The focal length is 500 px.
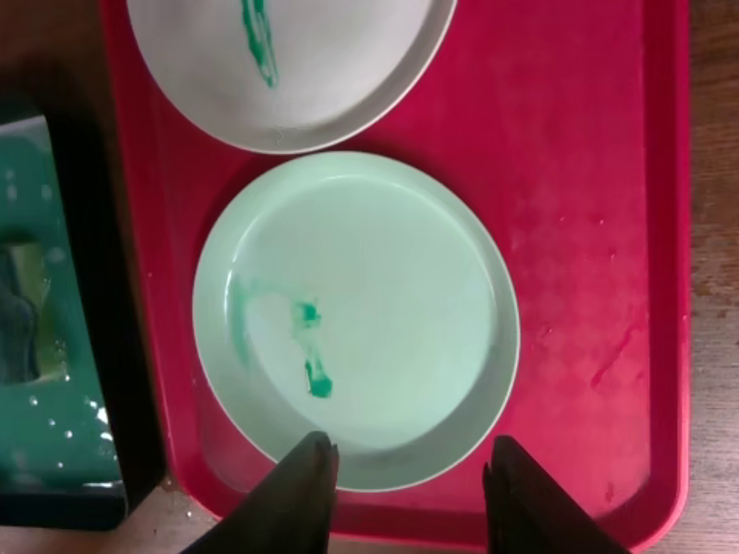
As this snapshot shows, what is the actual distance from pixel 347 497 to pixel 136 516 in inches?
6.70

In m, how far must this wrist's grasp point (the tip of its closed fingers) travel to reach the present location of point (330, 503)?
0.017

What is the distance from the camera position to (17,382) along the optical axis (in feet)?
1.170

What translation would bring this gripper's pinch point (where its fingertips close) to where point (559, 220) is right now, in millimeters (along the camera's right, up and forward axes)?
(90, 63, 152)

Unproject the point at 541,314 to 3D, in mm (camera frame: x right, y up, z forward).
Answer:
(90, -20, 256)

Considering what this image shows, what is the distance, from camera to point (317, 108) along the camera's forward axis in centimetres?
28.1

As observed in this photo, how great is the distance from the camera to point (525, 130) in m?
0.246

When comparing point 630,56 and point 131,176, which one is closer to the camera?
point 630,56

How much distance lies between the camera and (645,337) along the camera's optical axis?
9.47 inches

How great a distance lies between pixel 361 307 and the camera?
287mm

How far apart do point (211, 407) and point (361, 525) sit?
12.0 cm

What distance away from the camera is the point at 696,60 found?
0.218 metres

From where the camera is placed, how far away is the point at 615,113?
231 millimetres

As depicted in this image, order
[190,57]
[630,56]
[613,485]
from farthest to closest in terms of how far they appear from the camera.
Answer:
[190,57], [613,485], [630,56]

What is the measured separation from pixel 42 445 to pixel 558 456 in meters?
0.359

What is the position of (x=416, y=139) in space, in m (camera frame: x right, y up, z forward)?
(0.025, 0.073, 0.265)

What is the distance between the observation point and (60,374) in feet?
1.186

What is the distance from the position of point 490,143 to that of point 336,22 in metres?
0.108

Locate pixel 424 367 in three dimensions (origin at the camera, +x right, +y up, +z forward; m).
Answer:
(0.031, -0.051, 0.281)

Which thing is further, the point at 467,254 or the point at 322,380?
the point at 322,380

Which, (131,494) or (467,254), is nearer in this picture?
(467,254)

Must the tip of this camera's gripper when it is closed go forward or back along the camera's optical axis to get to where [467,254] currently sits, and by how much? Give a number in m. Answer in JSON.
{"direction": "forward", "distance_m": 0.168}

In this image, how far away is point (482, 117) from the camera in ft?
0.826

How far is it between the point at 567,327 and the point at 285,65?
211 millimetres

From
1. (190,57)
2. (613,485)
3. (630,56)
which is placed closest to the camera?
(630,56)

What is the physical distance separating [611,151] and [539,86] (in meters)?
0.048

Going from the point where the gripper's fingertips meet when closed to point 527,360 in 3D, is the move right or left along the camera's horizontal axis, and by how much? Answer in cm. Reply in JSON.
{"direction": "right", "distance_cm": 7.8}
